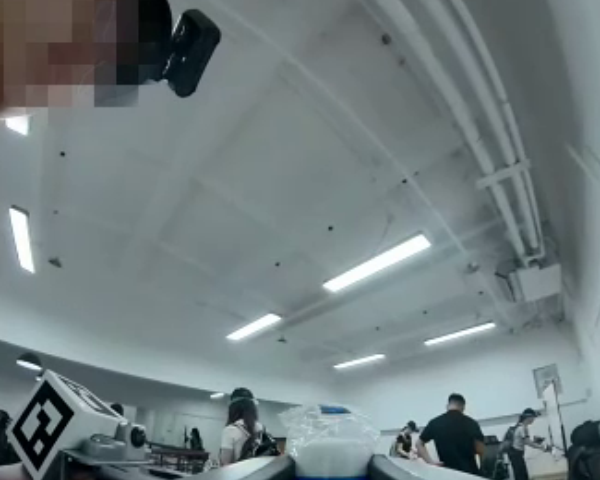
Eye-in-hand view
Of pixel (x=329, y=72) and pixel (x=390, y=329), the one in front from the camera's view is pixel (x=329, y=72).
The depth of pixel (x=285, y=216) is 11.4 feet.
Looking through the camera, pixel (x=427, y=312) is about 14.9 feet away.
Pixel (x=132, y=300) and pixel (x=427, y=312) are 17.1 feet apart.
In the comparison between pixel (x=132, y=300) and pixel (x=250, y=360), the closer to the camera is pixel (x=132, y=300).
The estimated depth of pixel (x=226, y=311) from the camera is 16.7 feet.
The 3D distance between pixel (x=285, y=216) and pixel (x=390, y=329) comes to 10.6 feet.
